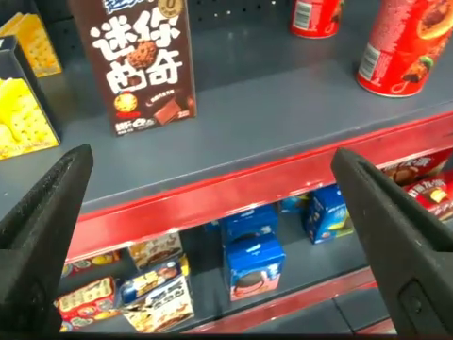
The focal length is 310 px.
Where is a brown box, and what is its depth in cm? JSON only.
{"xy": [134, 32], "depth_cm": 25.4}
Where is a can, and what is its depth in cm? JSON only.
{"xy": [415, 23], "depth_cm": 27.7}
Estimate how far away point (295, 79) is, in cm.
36.0
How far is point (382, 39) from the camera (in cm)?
30.2
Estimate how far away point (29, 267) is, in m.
0.077
